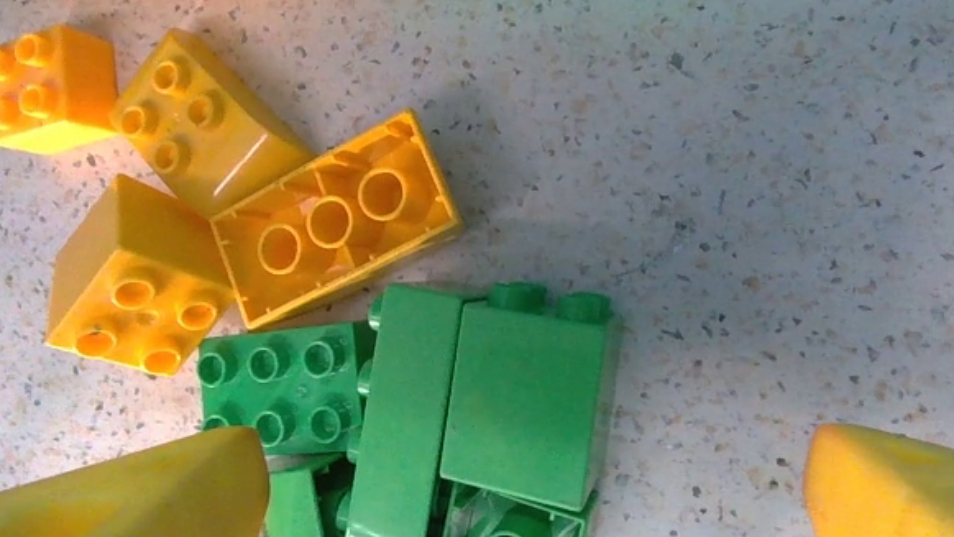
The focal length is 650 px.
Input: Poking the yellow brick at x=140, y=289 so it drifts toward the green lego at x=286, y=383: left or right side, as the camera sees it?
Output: left
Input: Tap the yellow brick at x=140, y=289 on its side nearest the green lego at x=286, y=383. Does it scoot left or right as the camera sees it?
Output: left
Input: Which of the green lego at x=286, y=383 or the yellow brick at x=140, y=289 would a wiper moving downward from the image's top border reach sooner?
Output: the yellow brick
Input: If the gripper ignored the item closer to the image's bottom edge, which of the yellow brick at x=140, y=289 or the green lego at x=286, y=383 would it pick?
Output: the yellow brick
